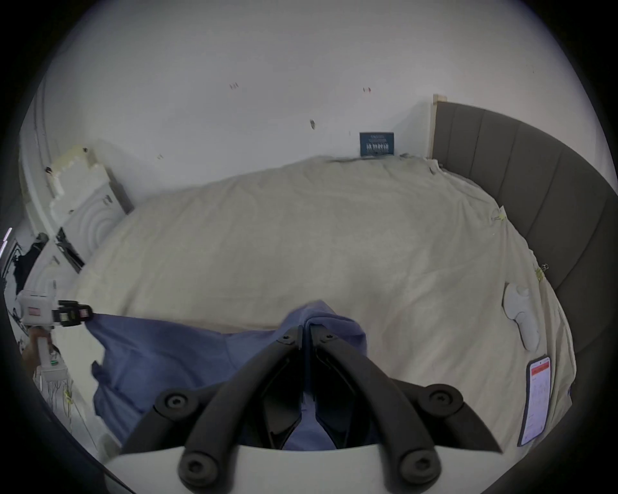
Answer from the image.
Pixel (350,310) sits 26.3 centimeters from the camera.
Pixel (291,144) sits 81.4 centimeters from the camera.
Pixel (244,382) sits 5.2 centimeters from the camera.
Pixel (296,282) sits 31.5 centimeters from the camera.
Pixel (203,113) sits 67.7 centimeters from the camera.
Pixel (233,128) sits 74.8 centimeters from the camera.
